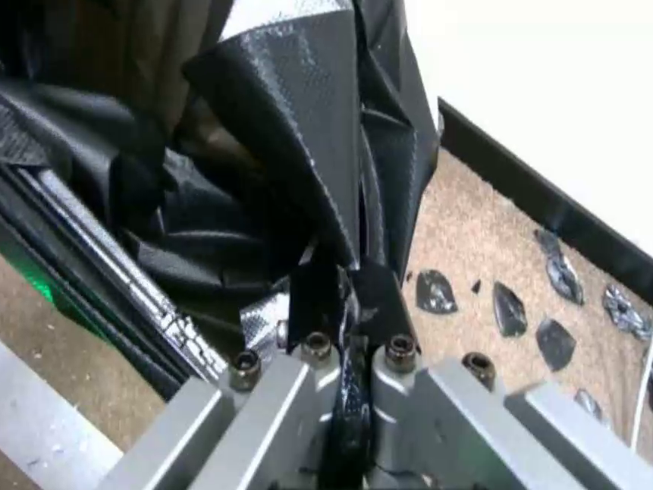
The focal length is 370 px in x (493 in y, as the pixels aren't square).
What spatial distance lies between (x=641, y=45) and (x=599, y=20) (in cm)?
5.2

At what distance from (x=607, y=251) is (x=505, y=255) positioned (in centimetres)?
17.2

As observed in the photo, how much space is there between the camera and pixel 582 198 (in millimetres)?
574

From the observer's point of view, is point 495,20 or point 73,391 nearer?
point 73,391

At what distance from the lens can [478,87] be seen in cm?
57.0

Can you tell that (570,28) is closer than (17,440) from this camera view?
No

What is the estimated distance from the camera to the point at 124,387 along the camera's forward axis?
36.4 cm

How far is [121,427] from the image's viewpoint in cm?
35.0

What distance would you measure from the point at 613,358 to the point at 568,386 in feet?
0.344

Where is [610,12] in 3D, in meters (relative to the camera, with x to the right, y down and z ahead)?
(0.342, -0.210, 0.448)

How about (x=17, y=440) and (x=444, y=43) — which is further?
(x=444, y=43)

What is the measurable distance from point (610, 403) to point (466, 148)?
1.089 ft

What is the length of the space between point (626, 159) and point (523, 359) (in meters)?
0.260

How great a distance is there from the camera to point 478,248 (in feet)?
1.807

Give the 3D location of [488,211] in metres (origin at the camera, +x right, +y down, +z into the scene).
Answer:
(0.253, -0.040, 0.586)

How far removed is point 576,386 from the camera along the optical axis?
499mm

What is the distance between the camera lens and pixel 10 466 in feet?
1.029

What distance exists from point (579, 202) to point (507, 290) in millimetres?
170

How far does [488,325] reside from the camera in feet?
1.652

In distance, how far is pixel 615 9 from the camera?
0.445 m

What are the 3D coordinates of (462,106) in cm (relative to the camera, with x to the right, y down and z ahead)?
(21.7, -16.7, 59.4)
